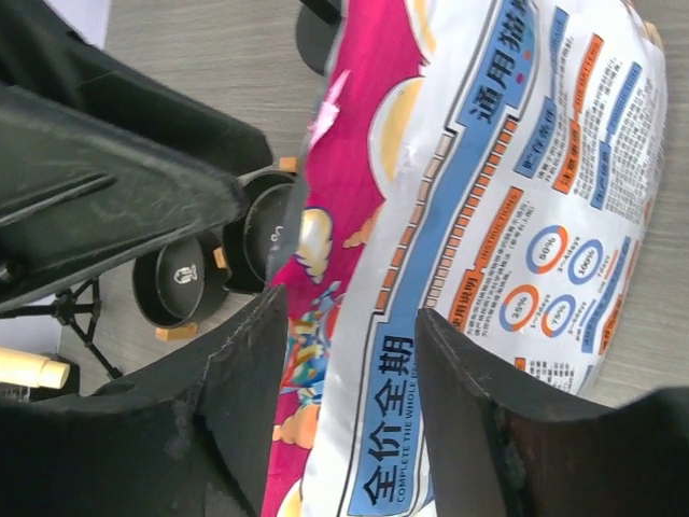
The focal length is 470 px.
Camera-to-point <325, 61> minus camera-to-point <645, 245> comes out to fourteen centimetres.
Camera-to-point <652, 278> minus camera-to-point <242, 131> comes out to eighteen centimetres.
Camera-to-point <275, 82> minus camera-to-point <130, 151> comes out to forty-two centimetres.
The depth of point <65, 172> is thirteen centimetres.
